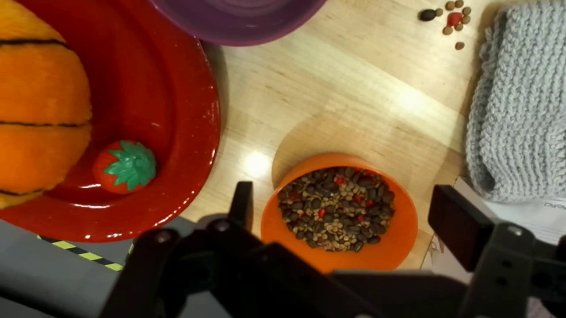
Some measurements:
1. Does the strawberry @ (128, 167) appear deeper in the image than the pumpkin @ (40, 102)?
yes
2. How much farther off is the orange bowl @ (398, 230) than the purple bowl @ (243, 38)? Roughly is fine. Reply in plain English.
8cm, approximately.
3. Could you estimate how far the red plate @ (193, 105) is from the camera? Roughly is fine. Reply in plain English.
Approximately 25cm.
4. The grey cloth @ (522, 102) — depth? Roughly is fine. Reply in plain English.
About 23cm.
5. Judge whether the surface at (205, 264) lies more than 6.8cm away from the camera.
yes
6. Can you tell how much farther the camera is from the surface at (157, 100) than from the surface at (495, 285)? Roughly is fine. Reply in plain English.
Around 18cm, I think.
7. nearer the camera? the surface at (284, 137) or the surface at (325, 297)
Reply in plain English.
I'd say the surface at (325, 297).
